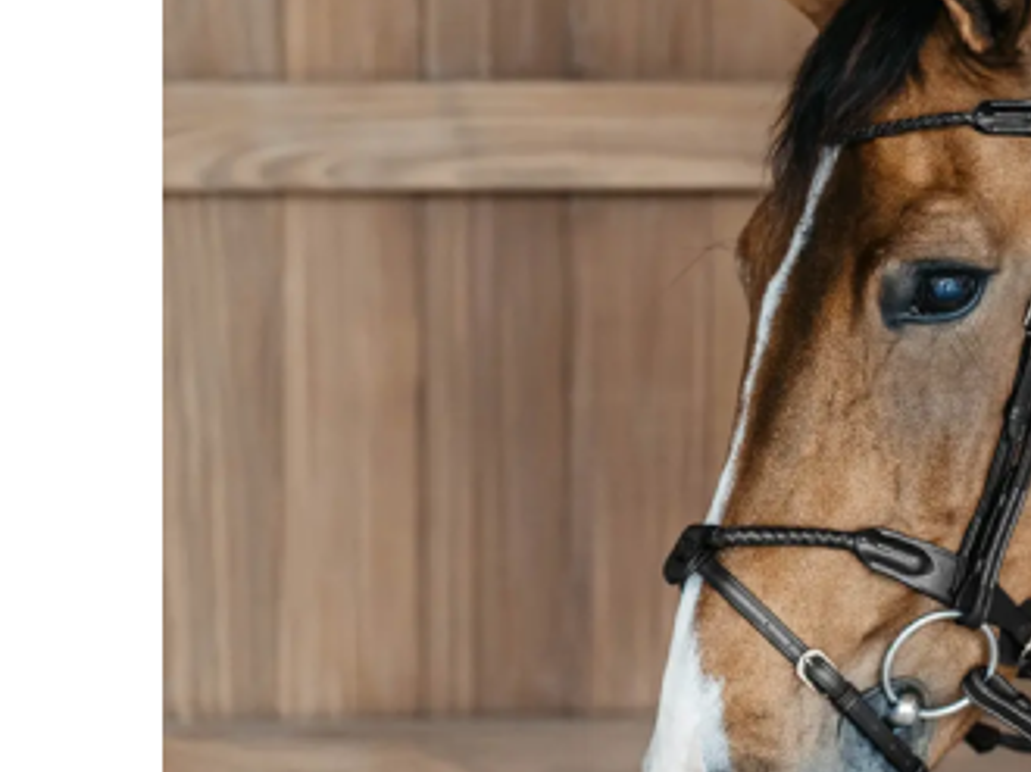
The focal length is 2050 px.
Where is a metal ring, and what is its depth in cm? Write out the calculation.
Position in the image: (920, 626)
Edge pixels: (879, 686), (998, 639)
Apparent size = √((998 − 879)² + (686 − 639)²) = 128 px
Real size ≈ 7.1 cm
Depth = focal length × real size / apparent size = 2050 × 7.1 / 128 = 113.7 cm
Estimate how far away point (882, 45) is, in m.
1.16
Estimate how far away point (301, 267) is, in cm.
153.9
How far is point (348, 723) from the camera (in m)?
1.52
